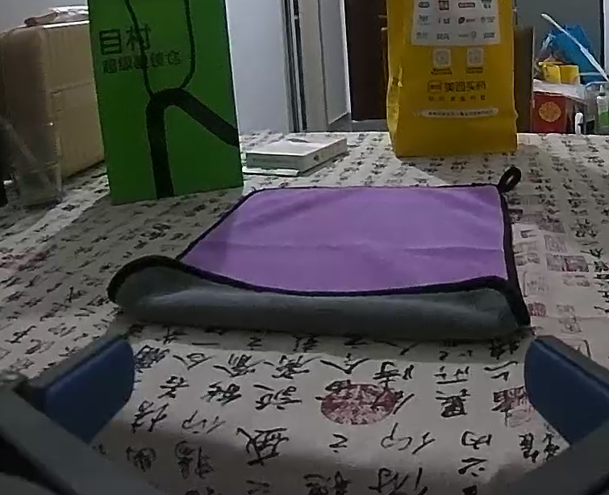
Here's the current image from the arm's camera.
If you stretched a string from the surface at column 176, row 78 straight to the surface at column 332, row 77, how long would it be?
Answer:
424.0 cm
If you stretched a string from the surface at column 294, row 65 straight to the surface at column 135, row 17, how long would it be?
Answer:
353.0 cm
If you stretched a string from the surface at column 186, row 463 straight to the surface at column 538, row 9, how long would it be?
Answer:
331.5 cm
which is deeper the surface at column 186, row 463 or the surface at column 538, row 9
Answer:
The surface at column 538, row 9
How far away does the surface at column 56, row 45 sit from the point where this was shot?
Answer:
77.5 cm
